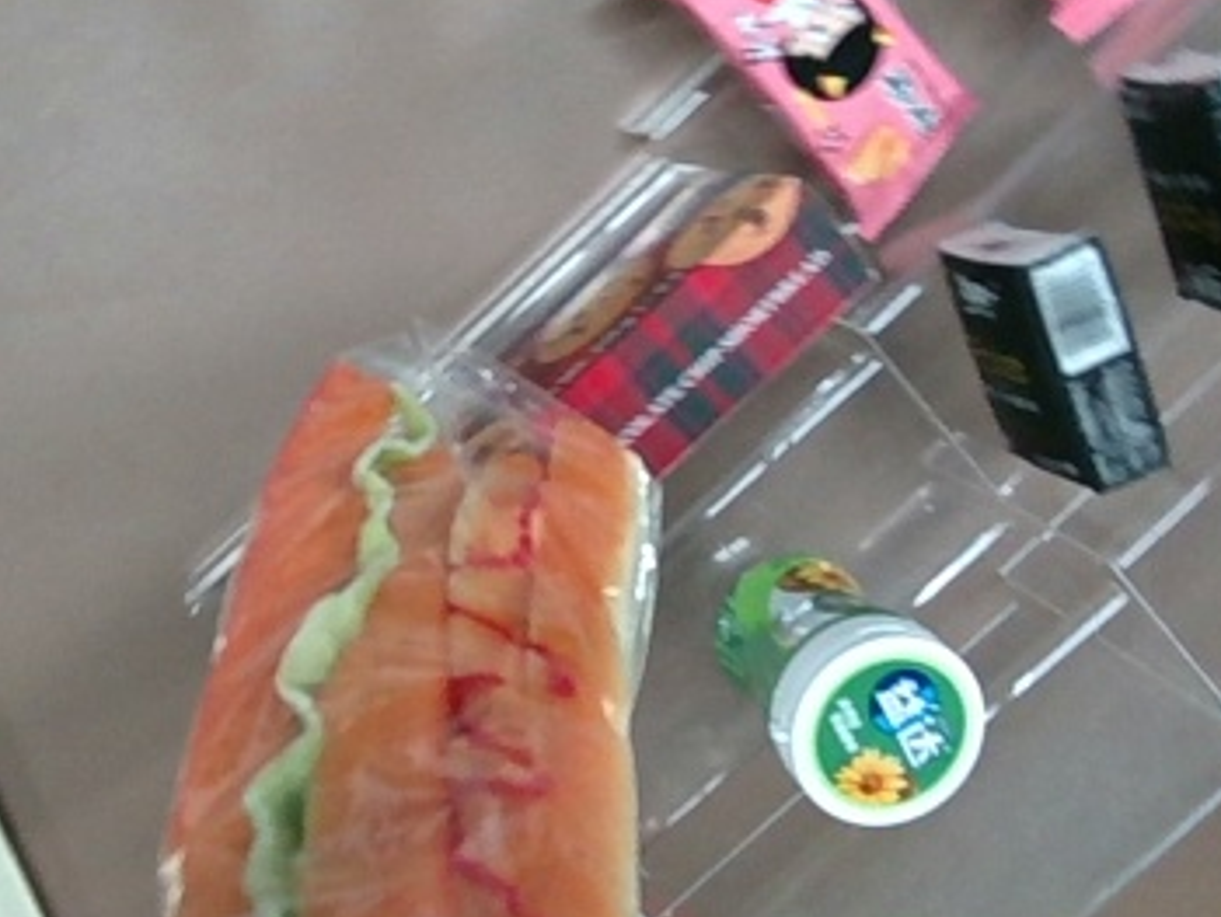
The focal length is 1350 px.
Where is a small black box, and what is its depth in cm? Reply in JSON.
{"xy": [1037, 298], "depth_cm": 36.3}
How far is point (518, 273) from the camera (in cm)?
49.1
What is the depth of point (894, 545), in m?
0.53
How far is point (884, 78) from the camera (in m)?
0.42
